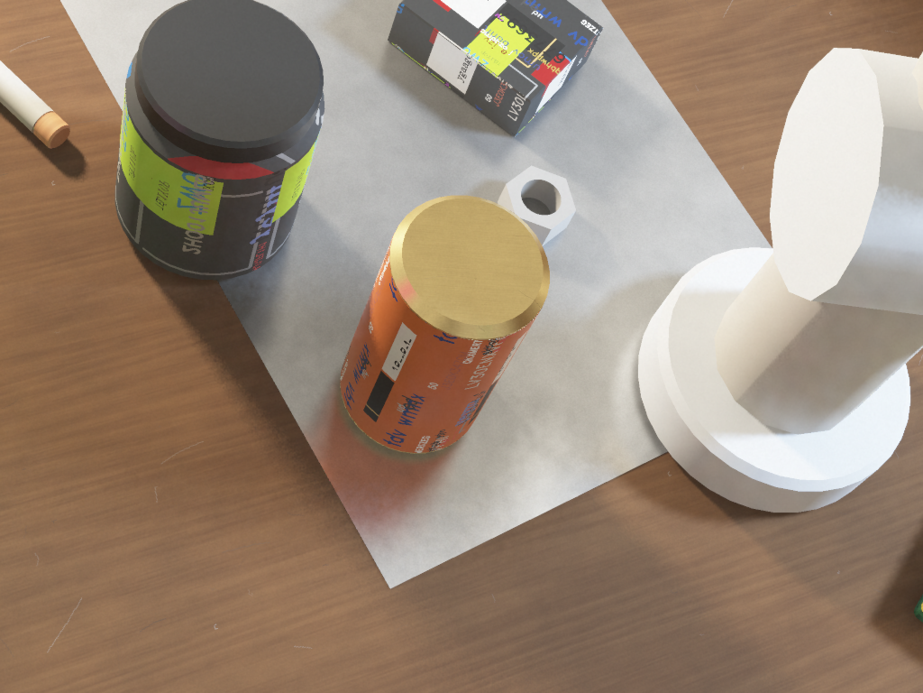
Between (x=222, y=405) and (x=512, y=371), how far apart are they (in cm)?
13.9

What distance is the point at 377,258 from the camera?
0.771m

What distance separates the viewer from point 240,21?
0.677 m

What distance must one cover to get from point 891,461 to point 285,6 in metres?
0.382

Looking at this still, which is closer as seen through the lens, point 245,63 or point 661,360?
point 245,63

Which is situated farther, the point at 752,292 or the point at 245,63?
the point at 752,292

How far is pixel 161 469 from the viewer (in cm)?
69.7

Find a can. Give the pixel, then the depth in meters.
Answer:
(443,322), 0.624 meters

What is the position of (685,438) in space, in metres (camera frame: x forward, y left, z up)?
(0.740, -0.103, -0.043)

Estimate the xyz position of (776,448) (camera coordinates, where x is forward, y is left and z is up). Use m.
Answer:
(0.736, -0.144, -0.046)

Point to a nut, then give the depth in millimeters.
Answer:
(543, 192), 803 millimeters

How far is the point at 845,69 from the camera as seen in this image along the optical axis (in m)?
0.608

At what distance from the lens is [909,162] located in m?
0.574

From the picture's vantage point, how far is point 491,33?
0.811 m

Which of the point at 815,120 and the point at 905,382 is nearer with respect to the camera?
the point at 815,120

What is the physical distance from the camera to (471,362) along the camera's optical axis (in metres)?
0.645

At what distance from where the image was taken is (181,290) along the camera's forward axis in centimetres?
73.9

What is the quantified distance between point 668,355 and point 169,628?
257mm

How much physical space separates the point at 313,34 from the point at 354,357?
8.18 inches
